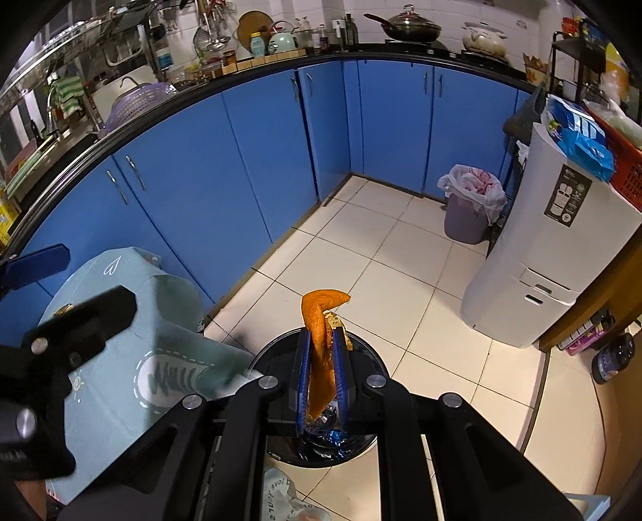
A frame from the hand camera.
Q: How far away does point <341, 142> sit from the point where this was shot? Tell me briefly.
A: Estimated at 1.213 m.
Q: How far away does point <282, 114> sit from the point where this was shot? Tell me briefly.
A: Estimated at 0.804 m.
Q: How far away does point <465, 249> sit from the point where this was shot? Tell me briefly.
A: Estimated at 1.025 m.
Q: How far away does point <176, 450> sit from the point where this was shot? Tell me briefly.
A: Estimated at 0.043 m.
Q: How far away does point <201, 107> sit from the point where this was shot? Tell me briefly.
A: Estimated at 0.539 m.
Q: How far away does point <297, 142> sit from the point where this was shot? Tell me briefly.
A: Estimated at 0.949 m.
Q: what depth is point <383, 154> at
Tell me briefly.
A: Depth: 1.217 m.
